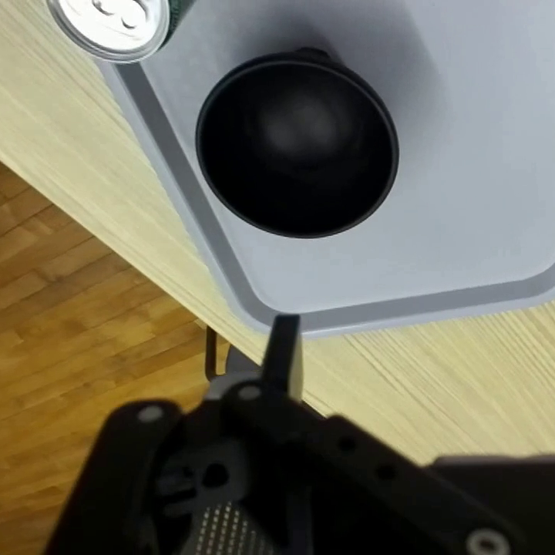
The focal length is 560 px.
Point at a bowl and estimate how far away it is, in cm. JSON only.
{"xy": [295, 147], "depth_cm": 38.5}
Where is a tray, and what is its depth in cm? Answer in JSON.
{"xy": [489, 200], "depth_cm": 42.8}
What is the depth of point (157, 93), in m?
0.381
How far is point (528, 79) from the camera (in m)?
0.365
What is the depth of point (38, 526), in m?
2.483
